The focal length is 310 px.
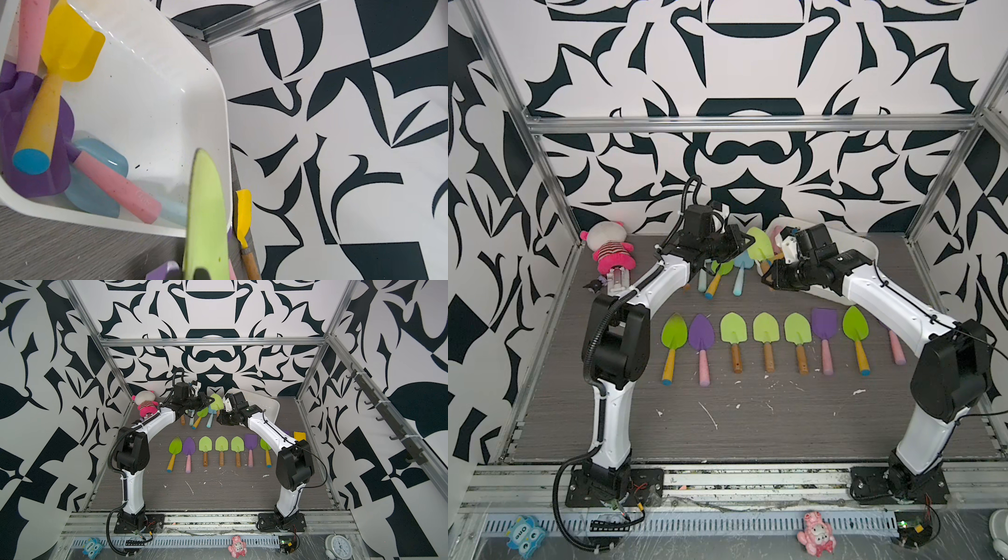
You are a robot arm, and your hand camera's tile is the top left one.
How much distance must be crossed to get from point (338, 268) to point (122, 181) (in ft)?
1.831

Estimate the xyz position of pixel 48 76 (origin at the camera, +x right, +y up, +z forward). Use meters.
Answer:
(-0.165, 0.056, 0.266)

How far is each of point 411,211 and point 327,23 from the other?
1.211ft

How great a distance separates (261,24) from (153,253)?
1.665 ft

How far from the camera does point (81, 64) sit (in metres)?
0.311

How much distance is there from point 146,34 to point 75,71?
0.124 meters

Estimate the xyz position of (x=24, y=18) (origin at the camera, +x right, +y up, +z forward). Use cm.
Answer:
(-16.9, 9.6, 23.3)

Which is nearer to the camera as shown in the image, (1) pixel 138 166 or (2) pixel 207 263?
(2) pixel 207 263

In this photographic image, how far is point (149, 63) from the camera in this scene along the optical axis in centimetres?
44.5

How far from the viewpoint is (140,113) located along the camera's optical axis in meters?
0.417

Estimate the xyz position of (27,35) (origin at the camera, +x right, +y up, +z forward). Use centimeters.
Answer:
(-16.8, 8.3, 23.6)

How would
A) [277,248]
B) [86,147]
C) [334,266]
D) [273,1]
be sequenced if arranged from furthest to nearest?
[277,248], [334,266], [273,1], [86,147]

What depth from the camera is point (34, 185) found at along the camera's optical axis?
236 millimetres

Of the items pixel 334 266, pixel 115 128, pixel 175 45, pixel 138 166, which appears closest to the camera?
pixel 115 128

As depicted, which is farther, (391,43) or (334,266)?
(334,266)

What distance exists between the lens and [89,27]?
33.0cm

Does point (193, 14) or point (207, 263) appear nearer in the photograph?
point (207, 263)

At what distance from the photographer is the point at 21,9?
0.232 meters

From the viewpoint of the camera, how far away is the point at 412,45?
1.964 feet

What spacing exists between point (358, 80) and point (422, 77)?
3.94 inches

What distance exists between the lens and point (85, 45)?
319 millimetres

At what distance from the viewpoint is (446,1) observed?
0.573 m

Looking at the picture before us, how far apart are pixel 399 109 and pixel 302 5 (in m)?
0.264
